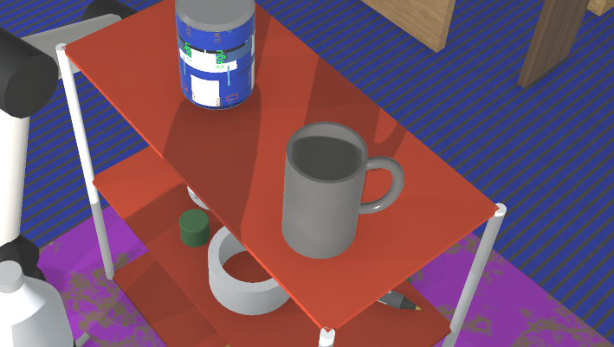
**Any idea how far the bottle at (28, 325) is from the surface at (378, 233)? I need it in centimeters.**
Around 39.4 cm

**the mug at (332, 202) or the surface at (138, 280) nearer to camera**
The mug at (332, 202)

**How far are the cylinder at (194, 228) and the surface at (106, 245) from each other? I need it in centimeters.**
Around 23.7 cm

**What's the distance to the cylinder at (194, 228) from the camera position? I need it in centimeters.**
Around 98.8 cm

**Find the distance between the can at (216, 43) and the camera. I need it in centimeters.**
Around 78.1 cm

